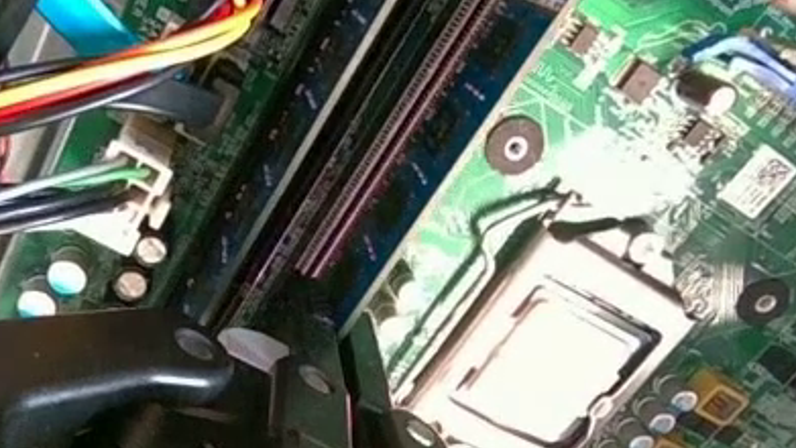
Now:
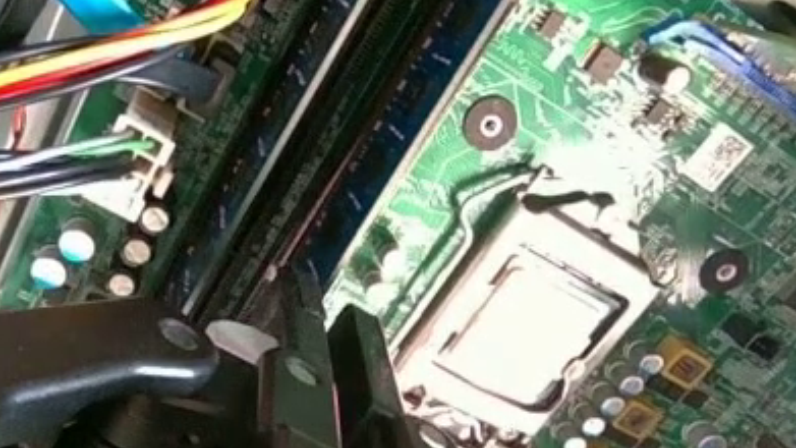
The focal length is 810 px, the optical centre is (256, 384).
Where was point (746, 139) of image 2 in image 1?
[791, 162]
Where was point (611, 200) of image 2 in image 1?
[644, 228]
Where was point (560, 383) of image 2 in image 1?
[586, 421]
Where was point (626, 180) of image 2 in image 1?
[660, 206]
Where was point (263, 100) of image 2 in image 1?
[269, 122]
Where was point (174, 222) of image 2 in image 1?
[172, 253]
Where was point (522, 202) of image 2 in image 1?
[548, 230]
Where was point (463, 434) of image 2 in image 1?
out of view
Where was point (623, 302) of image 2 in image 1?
[655, 335]
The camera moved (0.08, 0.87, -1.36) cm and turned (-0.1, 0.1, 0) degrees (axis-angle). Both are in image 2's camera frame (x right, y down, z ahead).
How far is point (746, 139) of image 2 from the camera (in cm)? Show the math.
Match in image 1: (791, 162)
Lens distortion: too large to triangulate
Estimated depth: about 18.1 cm
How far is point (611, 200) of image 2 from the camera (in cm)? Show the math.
Match in image 1: (644, 228)
Lens distortion: small
With the camera's turn undone = (644, 228) rotated by (0.1, -0.1, 0) degrees = (642, 227)
Disparity in x = 642 - 611 = 31 px
Pixels from centre = 642 - 256 = 386 px
Depth = (focal length * move right - pixels from centre * move ahead) / disparity = (810 * 0.08 - 386 * (-1.36)) / 31 = (64.8 - (-524.96)) / 31 = 589.76 / 31 = 19.0 cm
